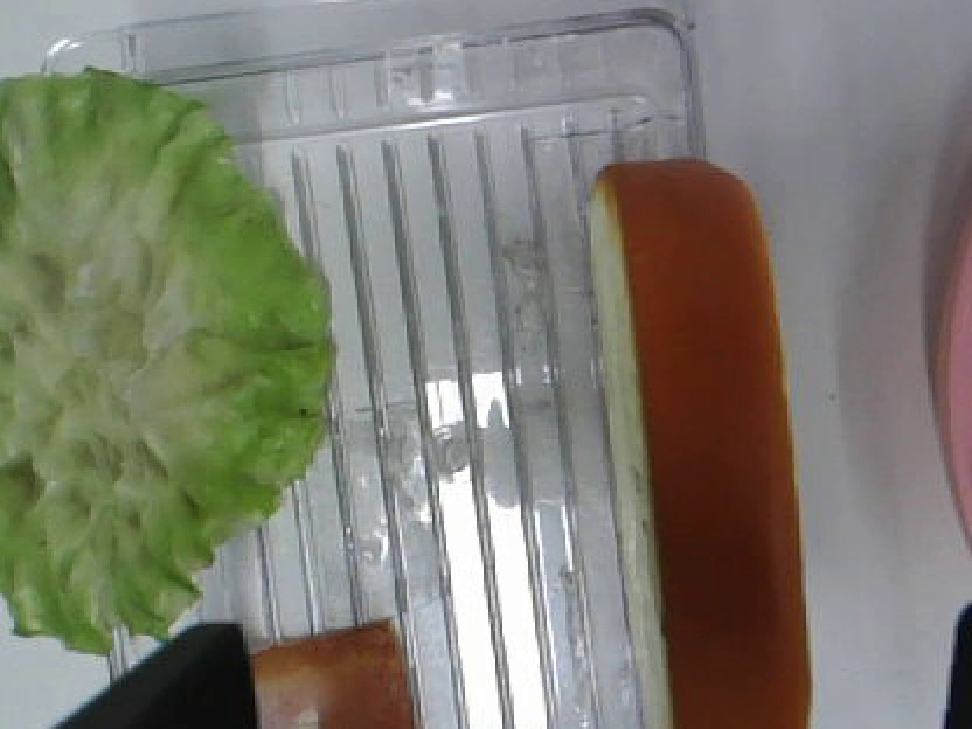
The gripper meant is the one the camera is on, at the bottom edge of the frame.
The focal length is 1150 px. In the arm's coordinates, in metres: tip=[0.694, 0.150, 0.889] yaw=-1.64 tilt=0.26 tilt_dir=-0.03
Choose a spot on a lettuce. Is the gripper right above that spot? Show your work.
Lettuce: at (101, 360)
Spot straight below the gripper: (588, 457)
Offset right in the image ≈ -0.099 m
Offset up in the image ≈ 0.024 m
Image right, in the arm's axes = (cos(yaw), sin(yaw)) = (cos(-1.64), sin(-1.64)) = (-0.069, -0.998)
Image up, in the arm's axes = (-sin(yaw), cos(yaw)) = (0.998, -0.069)
Move = offset right × image right + offset up × image up = -0.099 × (-0.069, -0.998) + 0.024 × (0.998, -0.069) = (0.031, 0.097) m
New position = tip + move = (0.694, 0.150) + (0.031, 0.097) = (0.725, 0.247) m
Length of the move = √(0.031² + 0.097²) = 0.102 m
Lined up (within 0.02 m)? 0.102 ≥ 0.02, so no
